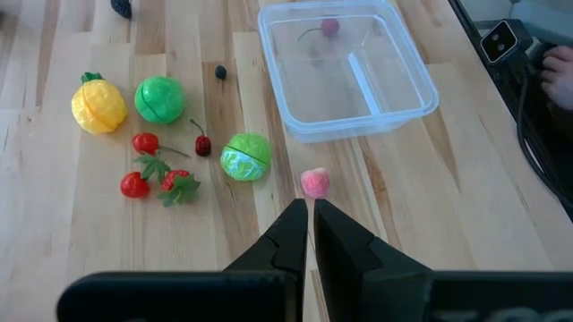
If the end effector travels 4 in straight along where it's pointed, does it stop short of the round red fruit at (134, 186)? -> yes
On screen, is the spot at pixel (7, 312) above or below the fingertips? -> below
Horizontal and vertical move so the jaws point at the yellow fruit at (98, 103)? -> left 7.9 in, up 0.6 in
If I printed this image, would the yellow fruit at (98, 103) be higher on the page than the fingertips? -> yes
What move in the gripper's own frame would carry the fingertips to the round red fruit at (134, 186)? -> left 6.4 in, down 2.5 in, forward 6.4 in
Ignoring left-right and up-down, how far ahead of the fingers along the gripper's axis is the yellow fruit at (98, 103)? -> around 7.7 in
